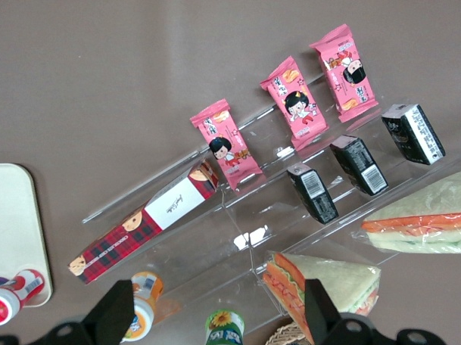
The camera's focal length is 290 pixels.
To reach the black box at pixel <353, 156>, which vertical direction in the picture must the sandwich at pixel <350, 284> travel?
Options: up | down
up
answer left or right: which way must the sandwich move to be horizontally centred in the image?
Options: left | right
left
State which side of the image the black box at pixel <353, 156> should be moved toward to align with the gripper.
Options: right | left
left
